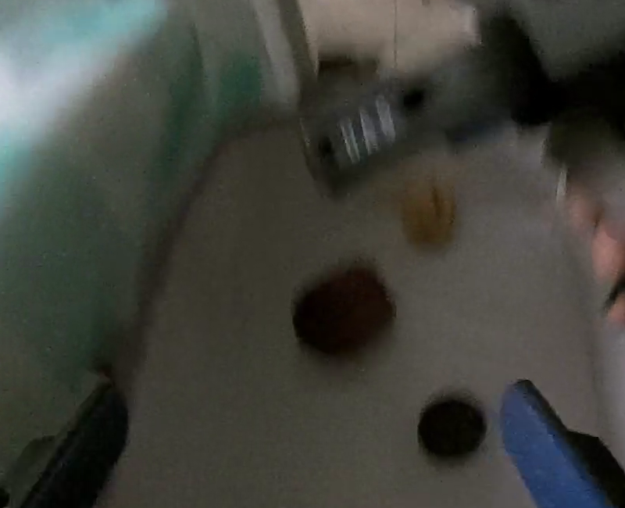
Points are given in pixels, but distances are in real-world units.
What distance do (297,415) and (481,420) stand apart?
100mm

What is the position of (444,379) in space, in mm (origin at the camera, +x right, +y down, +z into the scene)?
(76, 72, 263)

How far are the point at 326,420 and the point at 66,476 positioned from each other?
18.6 cm

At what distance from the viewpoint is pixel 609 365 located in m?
0.23

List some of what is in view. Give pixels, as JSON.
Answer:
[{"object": "yellow fruit", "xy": [427, 216]}, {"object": "red fruit", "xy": [343, 310]}]

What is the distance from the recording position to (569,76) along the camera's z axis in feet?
0.40

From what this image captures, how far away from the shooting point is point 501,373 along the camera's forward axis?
0.26 m

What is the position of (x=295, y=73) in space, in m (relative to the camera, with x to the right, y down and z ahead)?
(-0.049, -0.524, 1.328)

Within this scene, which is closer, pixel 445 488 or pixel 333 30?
pixel 445 488

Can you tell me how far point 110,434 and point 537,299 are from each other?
10.31 inches

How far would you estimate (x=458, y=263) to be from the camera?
0.32m

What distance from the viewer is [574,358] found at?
0.820ft

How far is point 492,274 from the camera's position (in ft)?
0.99

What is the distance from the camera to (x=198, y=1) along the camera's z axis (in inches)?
41.56

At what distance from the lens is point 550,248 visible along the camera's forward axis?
303 mm

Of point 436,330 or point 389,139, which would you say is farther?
point 436,330

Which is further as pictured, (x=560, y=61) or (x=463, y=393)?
(x=463, y=393)

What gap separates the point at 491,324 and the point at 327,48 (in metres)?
1.47
